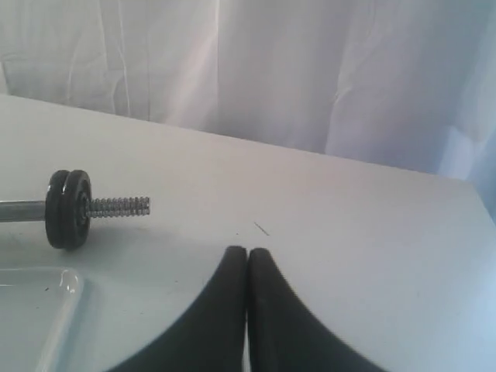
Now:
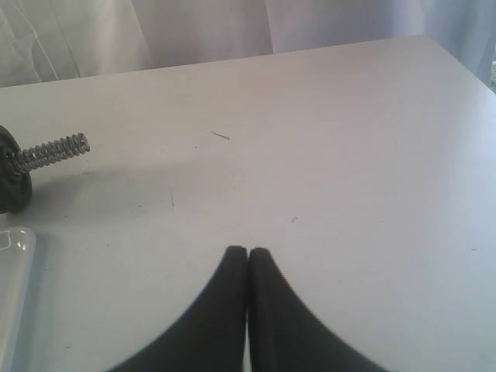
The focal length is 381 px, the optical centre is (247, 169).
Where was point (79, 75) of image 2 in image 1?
[149, 116]
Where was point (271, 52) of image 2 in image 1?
[324, 151]
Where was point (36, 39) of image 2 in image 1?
[123, 76]
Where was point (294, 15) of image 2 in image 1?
[355, 127]
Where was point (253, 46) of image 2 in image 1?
[310, 140]
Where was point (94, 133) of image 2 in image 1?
[152, 186]
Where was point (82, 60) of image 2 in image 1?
[157, 104]
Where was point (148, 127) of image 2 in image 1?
[200, 197]
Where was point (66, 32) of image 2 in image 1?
[151, 78]
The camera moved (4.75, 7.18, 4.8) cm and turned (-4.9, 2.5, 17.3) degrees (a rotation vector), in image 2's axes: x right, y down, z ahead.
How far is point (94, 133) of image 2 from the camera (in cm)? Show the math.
Match in image 1: (152, 186)
Lens distortion: small
Corrected for the turn = (152, 186) rotated by (4.9, -2.5, -17.3) degrees = (139, 184)
Parallax in y = 184 − 133 = 51 px
Pixels from centre = 184 − 169 = 15 px
Depth = (focal length × move down − pixels from centre × move ahead) ÷ parallax = (381 × 7.18 − 15 × 4.8) ÷ 51 = (2735.58 − 72) ÷ 51 = 2663.58 ÷ 51 = 52.2 cm
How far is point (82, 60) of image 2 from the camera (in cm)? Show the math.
Match in image 1: (157, 104)
Lens distortion: small
Corrected for the turn = (157, 104) rotated by (4.9, -2.5, -17.3) degrees = (117, 103)
Parallax in y = 103 − 60 = 43 px
Pixels from centre = 103 − 169 = -66 px
Depth = (focal length × move down − pixels from centre × move ahead) ÷ parallax = (381 × 7.18 − (-66) × 4.8) ÷ 43 = (2735.58 − (-316.8)) ÷ 43 = 3052.38 ÷ 43 = 71.0 cm
